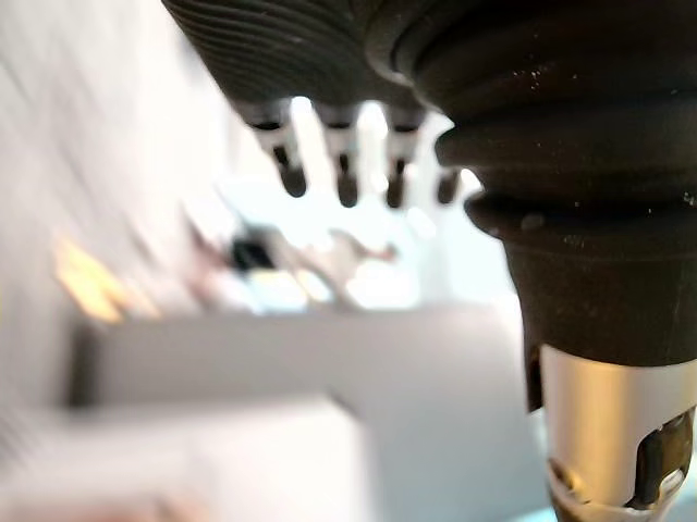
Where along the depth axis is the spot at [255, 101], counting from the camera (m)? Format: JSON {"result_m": 0.099}
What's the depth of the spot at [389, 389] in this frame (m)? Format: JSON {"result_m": 1.004}
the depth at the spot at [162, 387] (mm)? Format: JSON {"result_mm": 900}
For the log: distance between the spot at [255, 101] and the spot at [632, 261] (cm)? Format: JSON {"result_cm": 10.1}
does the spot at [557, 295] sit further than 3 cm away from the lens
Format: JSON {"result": true}
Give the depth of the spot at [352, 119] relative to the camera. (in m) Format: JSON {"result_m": 0.113}
